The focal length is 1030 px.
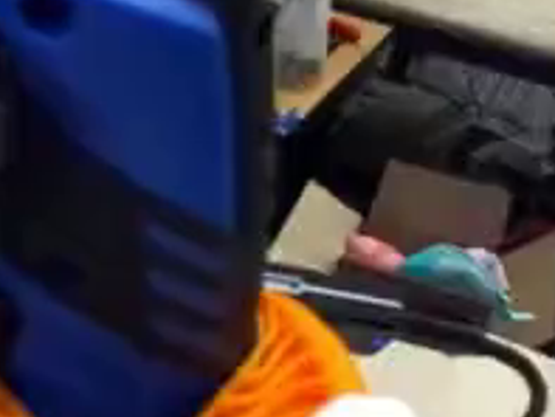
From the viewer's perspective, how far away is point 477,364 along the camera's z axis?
0.849m

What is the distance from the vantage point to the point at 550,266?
3.721 ft

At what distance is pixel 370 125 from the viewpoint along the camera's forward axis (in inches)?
99.29

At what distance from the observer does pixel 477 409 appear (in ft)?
2.613

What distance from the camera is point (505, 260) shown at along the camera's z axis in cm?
118.3

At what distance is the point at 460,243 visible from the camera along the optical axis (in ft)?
3.890

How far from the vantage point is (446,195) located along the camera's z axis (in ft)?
3.975

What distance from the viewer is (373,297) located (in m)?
0.320
